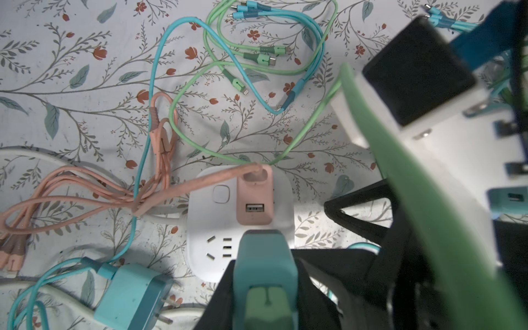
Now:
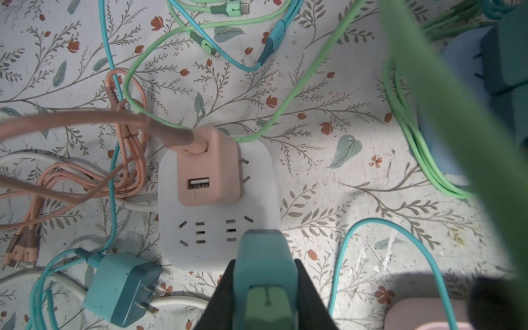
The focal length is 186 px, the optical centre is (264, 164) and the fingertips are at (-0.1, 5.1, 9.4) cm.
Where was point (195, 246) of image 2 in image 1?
[221, 260]
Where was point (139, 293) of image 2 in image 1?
[156, 304]
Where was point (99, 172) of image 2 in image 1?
[113, 180]
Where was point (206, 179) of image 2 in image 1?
[260, 205]
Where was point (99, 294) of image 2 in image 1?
[114, 304]
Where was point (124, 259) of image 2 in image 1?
[141, 270]
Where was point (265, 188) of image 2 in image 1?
[286, 213]
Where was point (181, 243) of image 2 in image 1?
[208, 256]
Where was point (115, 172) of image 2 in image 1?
[144, 185]
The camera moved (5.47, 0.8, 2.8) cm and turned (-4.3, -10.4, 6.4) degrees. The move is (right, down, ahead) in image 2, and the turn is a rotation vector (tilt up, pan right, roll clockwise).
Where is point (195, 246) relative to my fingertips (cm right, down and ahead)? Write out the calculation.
In image 1: (221, 260)
Lens distortion: small
Without the rotation = (221, 260) rotated by (4.3, 10.4, -6.4) degrees = (266, 243)
Parallax in x = 266 - 195 = 71 px
Pixels from centre = 266 - 264 = 2 px
Depth = (focal length × move right - pixels from centre × move ahead) / parallax = (186 × 5.47 - 2 × 2.8) / 71 = (1017.42 - 5.6) / 71 = 1011.82 / 71 = 14.3 cm
Right of the camera ≈ -5.2 cm
Down from the camera ≈ 5.9 cm
Offset = (right, down, depth) - fingertips = (-5.2, 5.9, 14.3) - (-0.1, 5.1, 9.4) = (-5.1, 0.8, 4.9) cm
Would the fingertips close on that exact spot? no
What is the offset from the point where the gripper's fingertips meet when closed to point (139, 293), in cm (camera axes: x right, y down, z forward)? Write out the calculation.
In image 1: (156, 304)
Lens distortion: small
Without the rotation = (156, 304) rotated by (4.3, 10.4, -6.4) degrees = (214, 282)
Parallax in x = 214 - 139 = 75 px
Pixels from centre = 214 - 264 = -50 px
Depth = (focal length × move right - pixels from centre × move ahead) / parallax = (186 × 5.47 - (-50) × 2.8) / 75 = (1017.42 - (-140)) / 75 = 1157.42 / 75 = 15.4 cm
Right of the camera ≈ -10.3 cm
Down from the camera ≈ 10.0 cm
Offset = (right, down, depth) - fingertips = (-10.3, 10.0, 15.4) - (-0.1, 5.1, 9.4) = (-10.2, 4.9, 6.0) cm
Would the fingertips close on that exact spot? no
